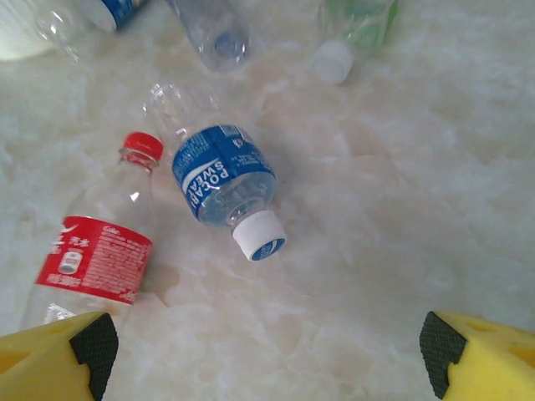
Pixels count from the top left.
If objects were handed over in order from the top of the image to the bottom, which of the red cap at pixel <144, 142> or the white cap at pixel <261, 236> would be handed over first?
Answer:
The red cap
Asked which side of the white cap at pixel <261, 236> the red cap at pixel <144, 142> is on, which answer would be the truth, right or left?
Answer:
Left
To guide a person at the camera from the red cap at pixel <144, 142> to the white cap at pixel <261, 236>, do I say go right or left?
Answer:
Right
